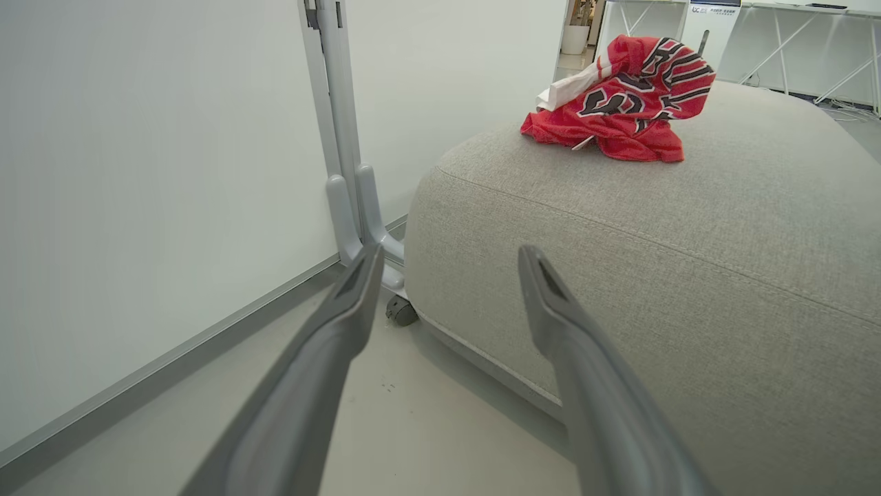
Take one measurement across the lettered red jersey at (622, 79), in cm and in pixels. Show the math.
True size ≈ 11.6 cm
Opposite edges: (606, 155), (631, 37)
Apparent size = sqrt((631 - 606)^2 + (155 - 37)^2) = 121 px
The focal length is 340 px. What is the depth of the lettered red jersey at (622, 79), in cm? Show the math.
Depth = focal length * true size / apparent size = 340 * 11.6 / 121 = 32.6 cm
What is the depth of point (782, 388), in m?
0.235
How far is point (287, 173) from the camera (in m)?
0.530
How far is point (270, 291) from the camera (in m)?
0.579
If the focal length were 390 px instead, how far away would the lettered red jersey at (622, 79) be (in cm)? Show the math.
Depth = focal length * true size / apparent size = 390 * 11.6 / 121 = 37.4 cm
